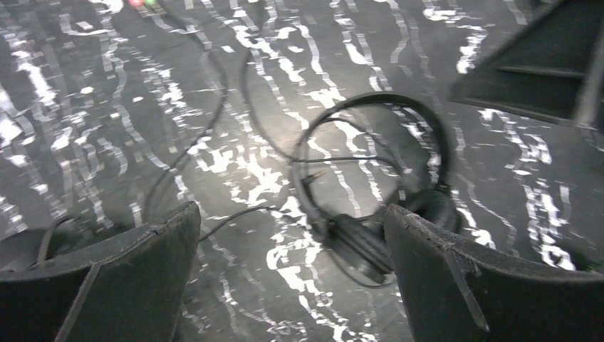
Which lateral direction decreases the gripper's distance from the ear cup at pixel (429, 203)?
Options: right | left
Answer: right
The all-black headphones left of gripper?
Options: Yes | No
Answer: No
